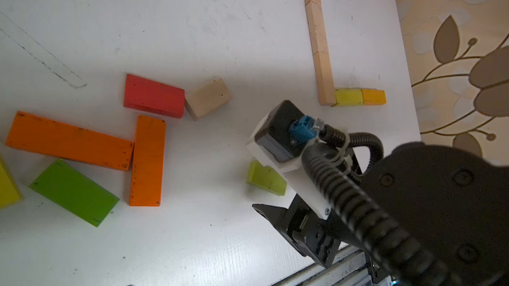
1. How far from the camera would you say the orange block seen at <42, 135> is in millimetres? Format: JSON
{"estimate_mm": 192}
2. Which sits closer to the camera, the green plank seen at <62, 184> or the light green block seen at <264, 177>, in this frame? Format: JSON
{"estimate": "green plank"}
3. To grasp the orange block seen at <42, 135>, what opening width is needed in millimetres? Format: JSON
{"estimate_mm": 29}
